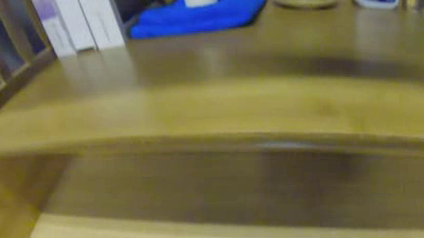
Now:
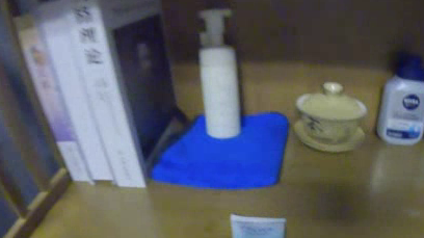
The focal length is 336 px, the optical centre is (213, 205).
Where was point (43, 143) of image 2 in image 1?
[29, 31]
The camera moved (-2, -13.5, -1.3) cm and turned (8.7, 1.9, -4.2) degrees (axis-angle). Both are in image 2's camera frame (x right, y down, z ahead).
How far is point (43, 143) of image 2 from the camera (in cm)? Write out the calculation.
Match in image 1: (29, 31)
Lens distortion: too large to triangulate
Depth ≈ 34.5 cm
